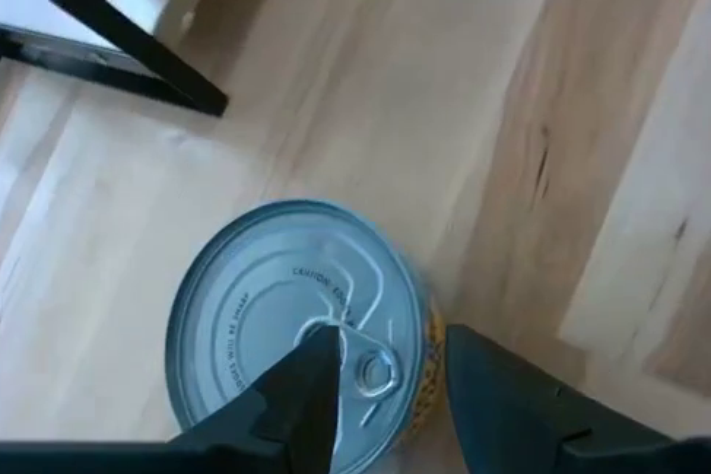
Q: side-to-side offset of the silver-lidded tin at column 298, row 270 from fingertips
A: 0.027m left
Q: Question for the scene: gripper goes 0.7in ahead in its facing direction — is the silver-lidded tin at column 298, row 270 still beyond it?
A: Yes
